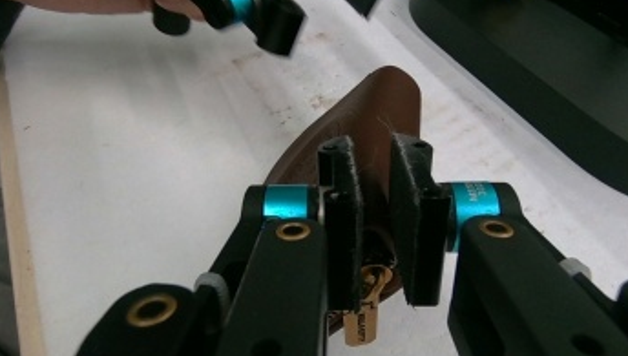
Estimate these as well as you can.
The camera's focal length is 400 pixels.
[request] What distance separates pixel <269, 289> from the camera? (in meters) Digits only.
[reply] 0.061
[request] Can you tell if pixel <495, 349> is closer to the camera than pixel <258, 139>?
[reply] yes
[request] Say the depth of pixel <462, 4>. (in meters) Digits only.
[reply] 0.334
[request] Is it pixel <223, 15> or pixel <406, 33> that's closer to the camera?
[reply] pixel <223, 15>
